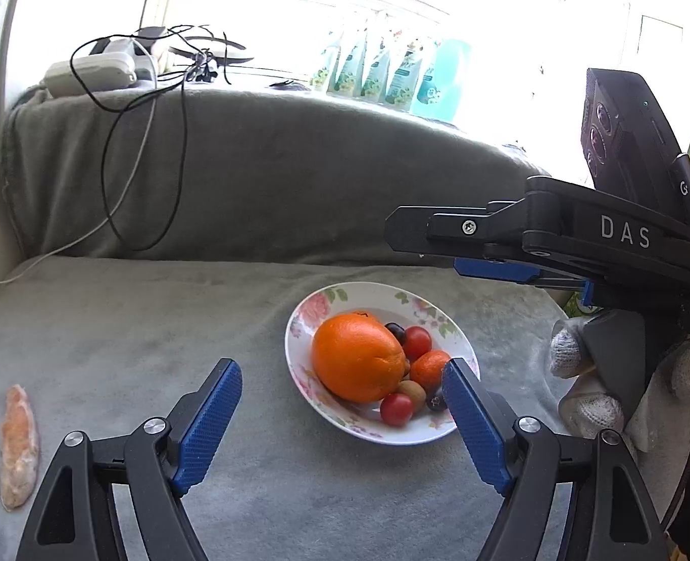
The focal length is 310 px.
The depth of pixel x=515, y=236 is 0.079 m.
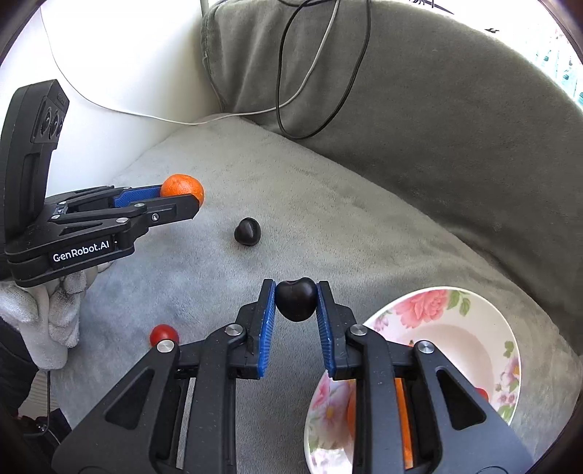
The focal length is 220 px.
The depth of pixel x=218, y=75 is 0.273 m.
